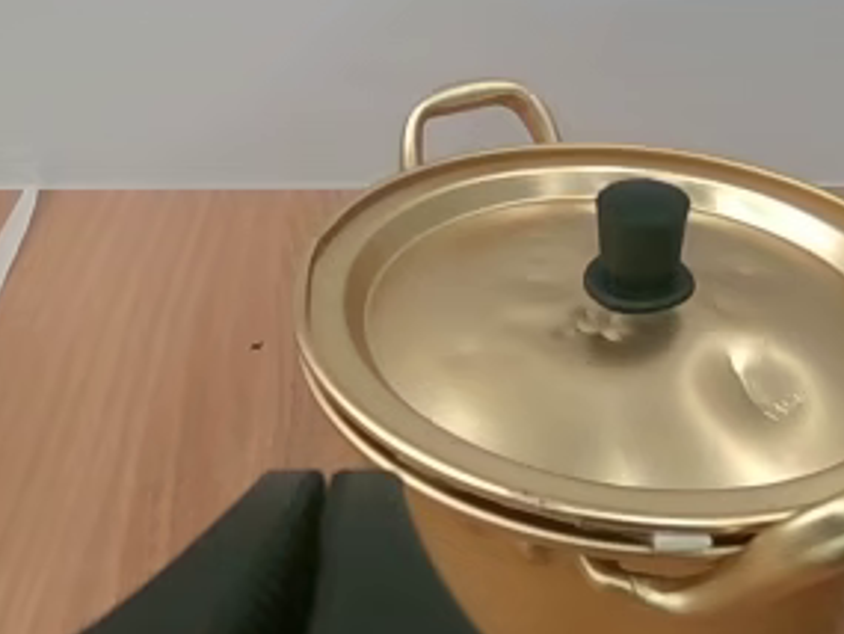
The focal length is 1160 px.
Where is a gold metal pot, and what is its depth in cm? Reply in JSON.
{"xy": [664, 386], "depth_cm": 25.8}
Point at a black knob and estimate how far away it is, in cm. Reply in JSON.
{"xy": [641, 274], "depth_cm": 27.7}
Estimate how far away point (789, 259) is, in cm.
31.6
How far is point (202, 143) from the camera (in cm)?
48.4
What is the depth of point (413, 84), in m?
0.475
